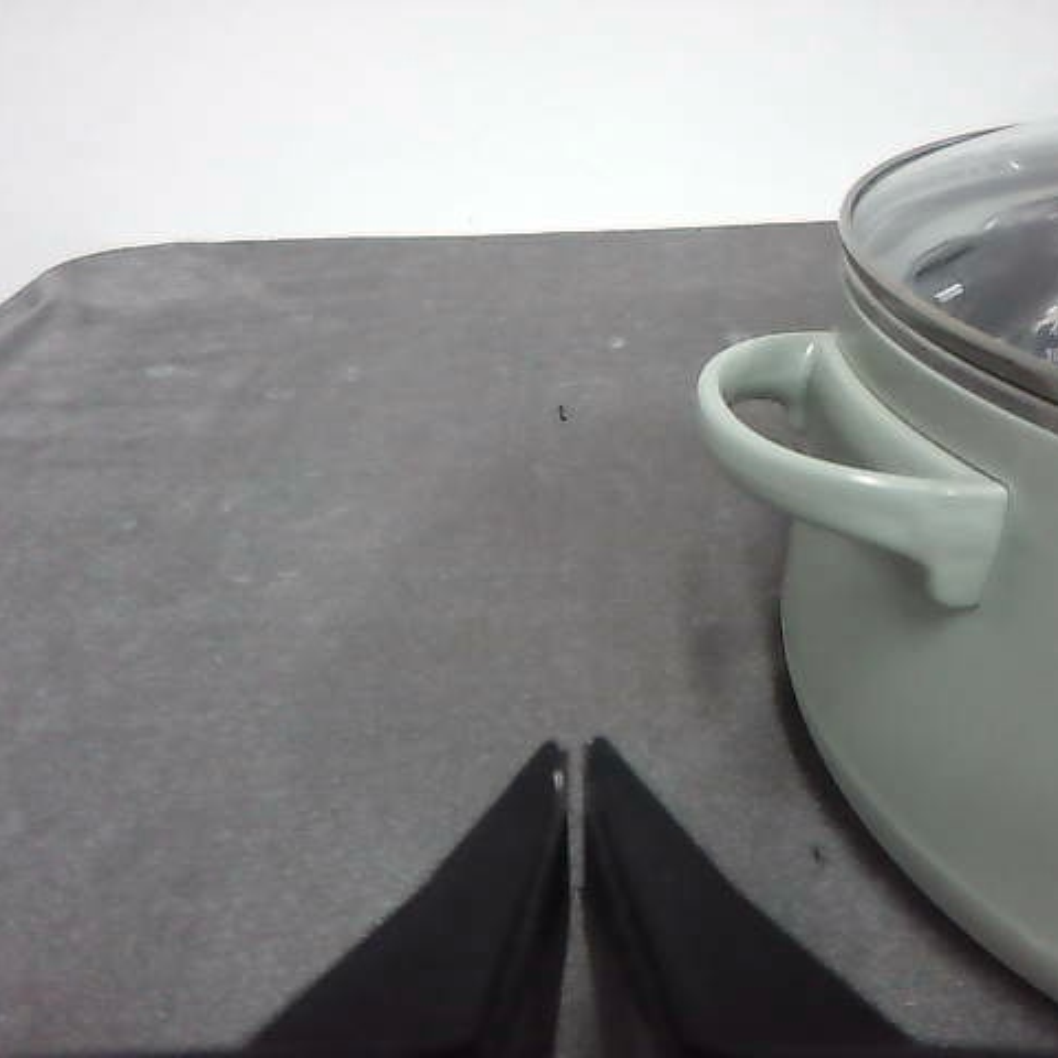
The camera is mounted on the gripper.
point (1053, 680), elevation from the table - 9.5 centimetres.
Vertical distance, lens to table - 21.3 centimetres.
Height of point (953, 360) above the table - 14.2 centimetres.
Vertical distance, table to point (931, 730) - 6.6 centimetres.
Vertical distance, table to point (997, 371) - 14.4 centimetres.
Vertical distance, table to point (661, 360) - 0.0 centimetres.
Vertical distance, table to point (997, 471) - 12.9 centimetres.
